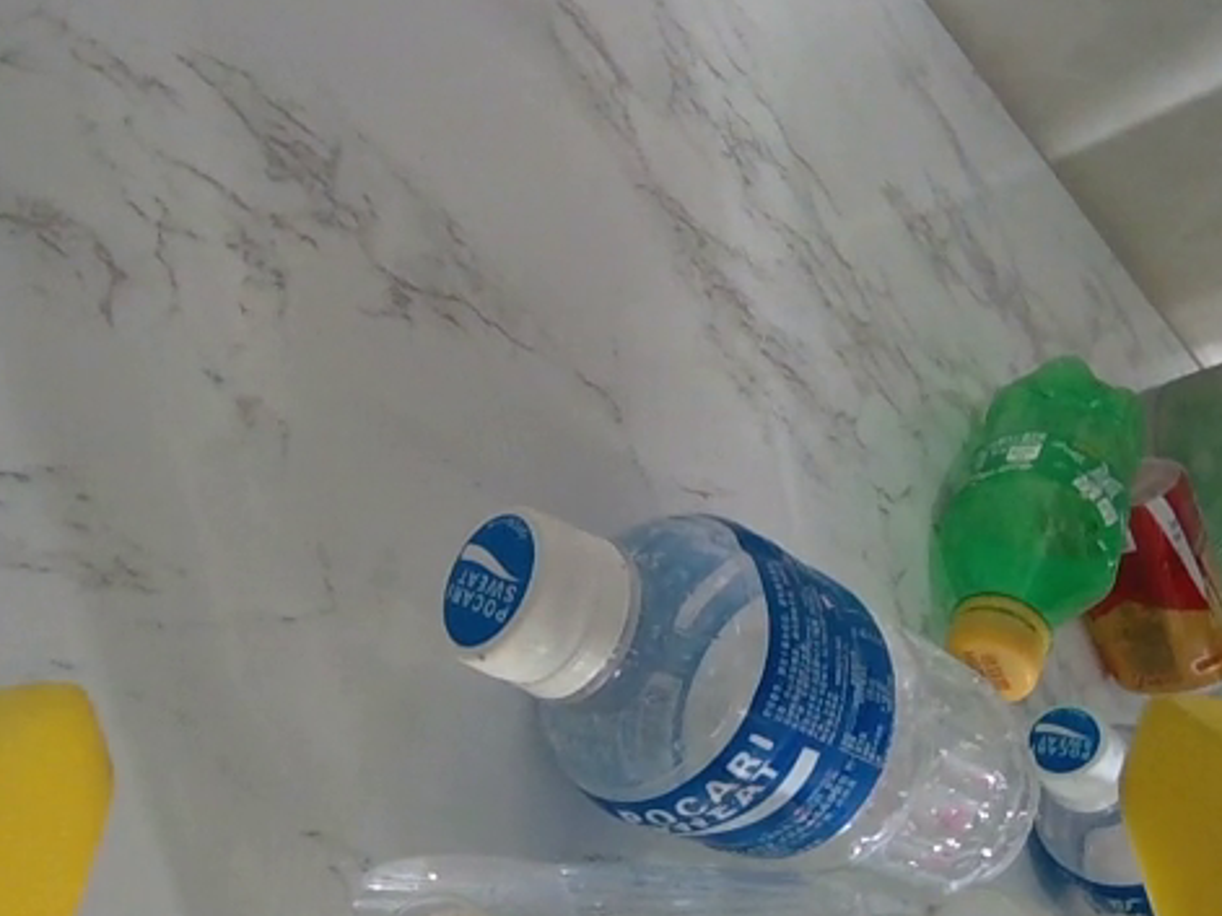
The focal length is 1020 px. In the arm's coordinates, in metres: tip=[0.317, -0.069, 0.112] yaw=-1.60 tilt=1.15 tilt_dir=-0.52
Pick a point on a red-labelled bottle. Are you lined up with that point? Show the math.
Red-labelled bottle: at (1166, 587)
Going straight down, the gripper lands at: (145, 790)
Gap right in the image ~ 0.399 m
Gap up in the image ~ 0.104 m
Image right, in the arm's axes = (cos(yaw), sin(yaw)) = (cos(-1.60), sin(-1.60)) = (-0.029, -1.000)
Image up, in the arm's axes = (-sin(yaw), cos(yaw)) = (1.000, -0.029)
Move = gap right * image right + gap up * image up = 0.399 * (-0.029, -1.000) + 0.104 * (1.000, -0.029) = (0.092, -0.402) m
Target = tip + move = (0.317, -0.069) + (0.092, -0.402) = (0.409, -0.471) m
Length of the move = sqrt(0.092**2 + (-0.402)**2) = 0.412 m
Lined up (within 0.02 m)? 0.412 >= 0.02, so no
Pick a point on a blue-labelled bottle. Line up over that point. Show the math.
Blue-labelled bottle: at (751, 704)
Going straight down, the gripper lands at: (145, 790)
Gap right in the image ~ 0.081 m
Gap up in the image ~ 0.016 m
Image right, in the arm's axes = (cos(yaw), sin(yaw)) = (cos(-1.60), sin(-1.60)) = (-0.029, -1.000)
Image up, in the arm's axes = (-sin(yaw), cos(yaw)) = (1.000, -0.029)
Move = gap right * image right + gap up * image up = 0.081 * (-0.029, -1.000) + 0.016 * (1.000, -0.029) = (0.014, -0.081) m
Target = tip + move = (0.317, -0.069) + (0.014, -0.081) = (0.331, -0.150) m
Length of the move = sqrt(0.014**2 + (-0.081)**2) = 0.082 m
Lined up before moving (within 0.02 m)? 0.082 >= 0.02, so no
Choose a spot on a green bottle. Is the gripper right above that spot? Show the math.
Green bottle: at (1036, 496)
Going straight down, the gripper lands at: (145, 790)
Gap right in the image ~ 0.268 m
Gap up in the image ~ 0.110 m
Image right, in the arm's axes = (cos(yaw), sin(yaw)) = (cos(-1.60), sin(-1.60)) = (-0.029, -1.000)
Image up, in the arm's axes = (-sin(yaw), cos(yaw)) = (1.000, -0.029)
Move = gap right * image right + gap up * image up = 0.268 * (-0.029, -1.000) + 0.110 * (1.000, -0.029) = (0.102, -0.271) m
Target = tip + move = (0.317, -0.069) + (0.102, -0.271) = (0.419, -0.340) m
Length of the move = sqrt(0.102**2 + (-0.271)**2) = 0.290 m
Lined up (within 0.02 m)? 0.290 >= 0.02, so no
